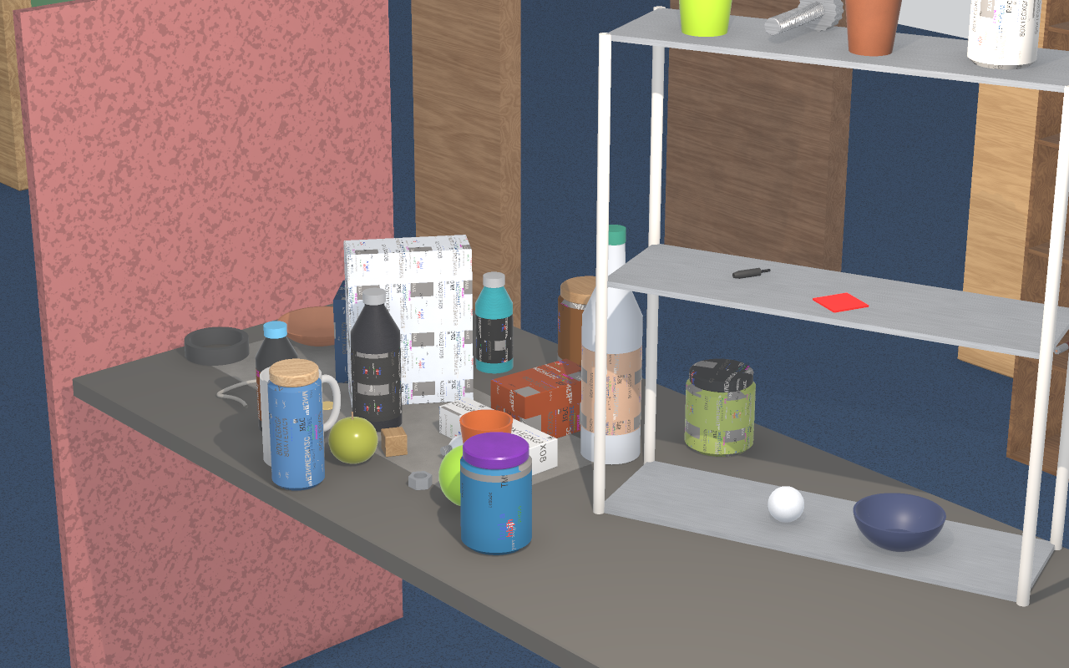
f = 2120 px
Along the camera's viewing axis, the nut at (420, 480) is two hundred sixty centimetres out.
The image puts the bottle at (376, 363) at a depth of two hundred seventy-three centimetres.
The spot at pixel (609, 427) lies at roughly two hundred sixty-five centimetres from the camera.
